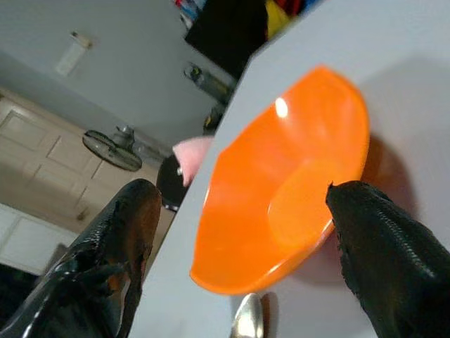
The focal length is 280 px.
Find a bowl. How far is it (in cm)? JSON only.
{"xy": [266, 218], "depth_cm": 30.6}
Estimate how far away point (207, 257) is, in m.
0.27
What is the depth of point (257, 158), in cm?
32.3
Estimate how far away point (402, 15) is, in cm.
28.5
